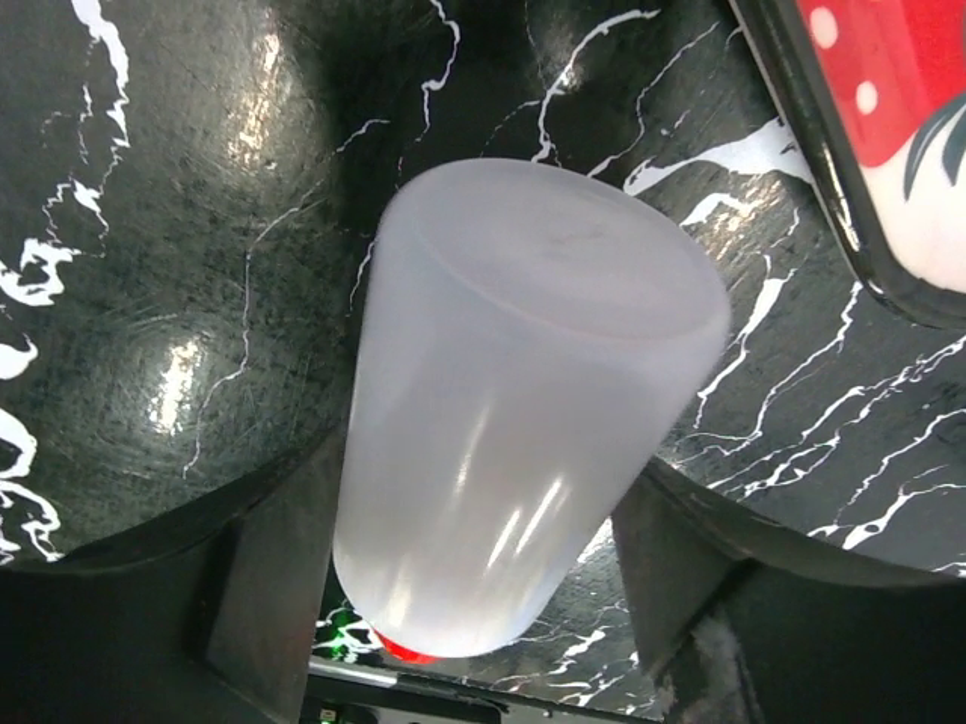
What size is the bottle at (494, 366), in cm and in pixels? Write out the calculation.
True size ≈ 10.0 cm
Endpoints: (341, 584), (618, 192)
Size in the image = sqrt((618 - 341)^2 + (584 - 192)^2) = 480 px
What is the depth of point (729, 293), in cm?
14.0
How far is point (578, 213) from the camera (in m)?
0.10
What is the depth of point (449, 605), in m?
0.11
